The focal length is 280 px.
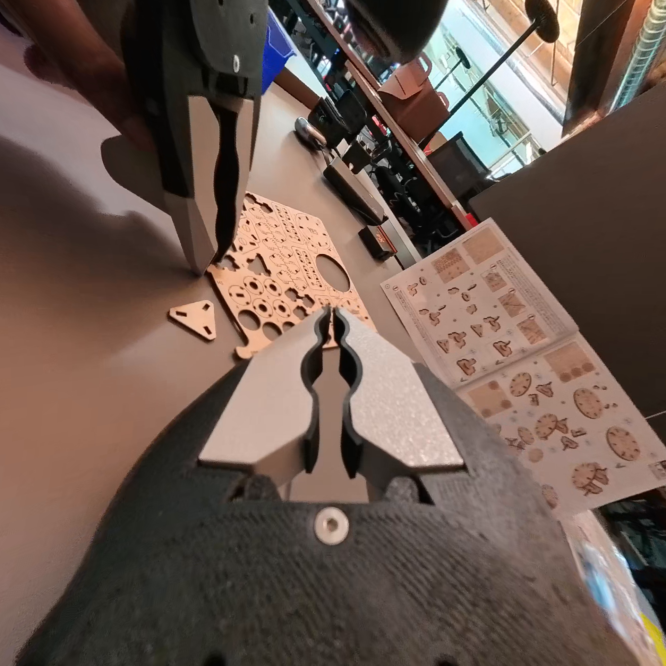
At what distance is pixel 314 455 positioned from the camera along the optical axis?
0.077 metres

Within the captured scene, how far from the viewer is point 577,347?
328 mm

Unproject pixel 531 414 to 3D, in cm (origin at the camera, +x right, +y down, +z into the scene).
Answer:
(24.1, 9.9, 33.8)

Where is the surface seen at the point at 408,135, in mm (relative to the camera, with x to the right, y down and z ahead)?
(546, -1430, 2023)

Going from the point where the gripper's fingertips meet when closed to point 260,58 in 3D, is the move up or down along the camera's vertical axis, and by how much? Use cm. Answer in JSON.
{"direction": "up", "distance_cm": 13.3}

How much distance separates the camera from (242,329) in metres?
0.192

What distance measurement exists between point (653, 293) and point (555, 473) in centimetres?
24.0

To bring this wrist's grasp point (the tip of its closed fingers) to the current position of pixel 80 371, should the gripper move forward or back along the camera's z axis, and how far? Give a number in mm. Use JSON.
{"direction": "back", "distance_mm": 29}

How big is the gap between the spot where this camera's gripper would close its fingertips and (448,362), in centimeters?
27.3

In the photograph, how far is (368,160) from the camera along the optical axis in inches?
23.68

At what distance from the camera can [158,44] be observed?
95 millimetres

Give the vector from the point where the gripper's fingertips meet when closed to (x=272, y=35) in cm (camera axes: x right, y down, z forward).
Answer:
(-6.5, -30.6, 14.9)

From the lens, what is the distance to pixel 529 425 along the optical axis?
0.339 meters

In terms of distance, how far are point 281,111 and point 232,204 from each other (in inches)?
17.38

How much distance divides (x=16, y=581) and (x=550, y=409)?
435 millimetres

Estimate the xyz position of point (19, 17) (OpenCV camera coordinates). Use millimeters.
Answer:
(-120, -120, 107)

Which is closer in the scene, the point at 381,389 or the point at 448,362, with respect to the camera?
the point at 381,389

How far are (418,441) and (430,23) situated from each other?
0.459ft

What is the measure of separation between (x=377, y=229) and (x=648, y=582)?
104.10 inches

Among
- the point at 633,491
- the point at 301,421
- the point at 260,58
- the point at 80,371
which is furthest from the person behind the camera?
the point at 633,491

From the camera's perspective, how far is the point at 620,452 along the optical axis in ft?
1.028

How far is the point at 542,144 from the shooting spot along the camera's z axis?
16.368 feet

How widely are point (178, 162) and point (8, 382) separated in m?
0.111

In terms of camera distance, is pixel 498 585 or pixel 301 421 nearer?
pixel 498 585

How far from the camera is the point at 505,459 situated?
6.5 centimetres

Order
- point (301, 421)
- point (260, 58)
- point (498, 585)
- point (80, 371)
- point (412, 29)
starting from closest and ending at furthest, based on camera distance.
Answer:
point (498, 585), point (301, 421), point (412, 29), point (80, 371), point (260, 58)

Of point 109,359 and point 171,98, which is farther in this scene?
point 109,359
